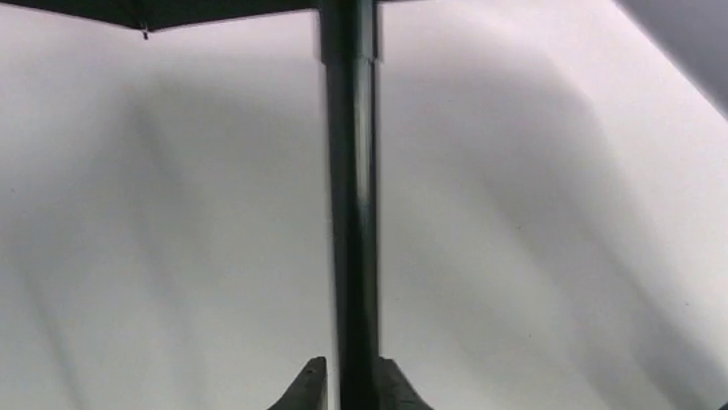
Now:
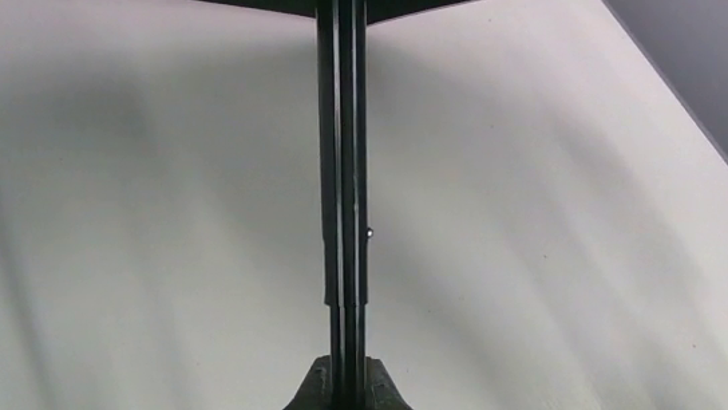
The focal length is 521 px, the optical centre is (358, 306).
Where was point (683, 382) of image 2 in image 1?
[677, 344]
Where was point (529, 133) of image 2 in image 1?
[491, 102]
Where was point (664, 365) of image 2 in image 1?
[655, 328]
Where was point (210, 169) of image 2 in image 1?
[161, 186]
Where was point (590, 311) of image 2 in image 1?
[570, 280]
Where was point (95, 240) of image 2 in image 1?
[51, 272]
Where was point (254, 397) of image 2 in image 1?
out of view
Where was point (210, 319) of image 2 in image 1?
[170, 337]
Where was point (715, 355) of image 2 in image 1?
[712, 311]
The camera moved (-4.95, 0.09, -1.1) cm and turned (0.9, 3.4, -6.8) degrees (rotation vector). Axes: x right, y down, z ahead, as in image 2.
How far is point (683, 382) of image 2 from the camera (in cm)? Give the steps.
In image 1: (677, 344)
Lens distortion: small
Corrected for the turn = (677, 344) rotated by (-0.9, -3.4, 6.8) degrees = (630, 385)
Shift in x = 630 - 683 = -53 px
Pixels from centre = 630 - 358 = 272 px
Depth = (focal length * move right - pixels from centre * move ahead) / shift = (521 * (-4.95) - 272 * (-1.1)) / (-53) = (-2578.95 - (-299.2)) / (-53) = -2279.75 / (-53) = 43.0 cm
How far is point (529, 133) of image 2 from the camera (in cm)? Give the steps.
In image 1: (491, 102)
Lens distortion: small
Corrected for the turn = (491, 102) rotated by (-0.9, -3.4, 6.8) degrees = (480, 129)
Shift in x = 480 - 529 = -49 px
Pixels from centre = 480 - 358 = 122 px
Depth = (focal length * move right - pixels from centre * move ahead) / shift = (521 * (-4.95) - 122 * (-1.1)) / (-49) = (-2578.95 - (-134.2)) / (-49) = -2444.75 / (-49) = 49.9 cm
